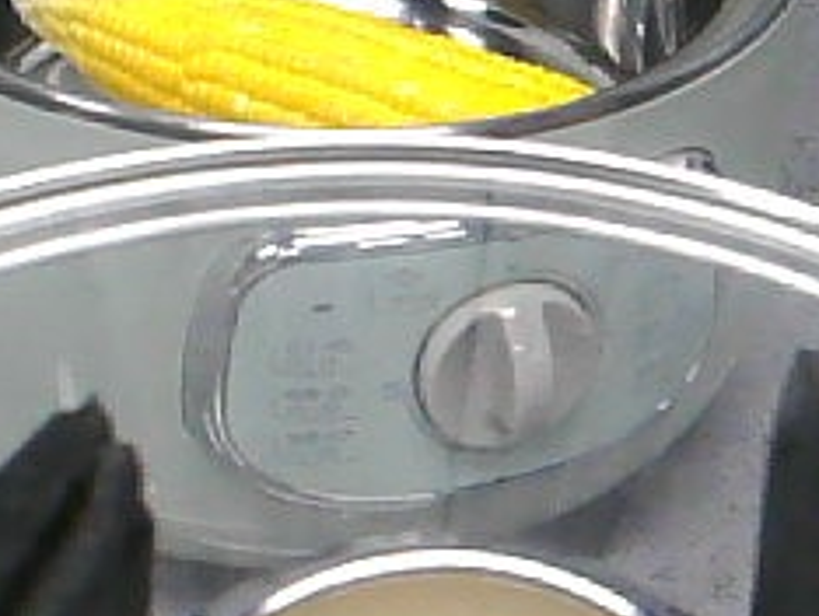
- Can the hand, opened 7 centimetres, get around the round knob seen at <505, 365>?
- Yes.
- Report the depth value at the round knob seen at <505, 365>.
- Estimated at 34.7 centimetres.
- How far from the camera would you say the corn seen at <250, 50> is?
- The corn seen at <250, 50> sits about 42.8 centimetres away.
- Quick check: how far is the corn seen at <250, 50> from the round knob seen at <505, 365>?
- Close to 12.4 centimetres.
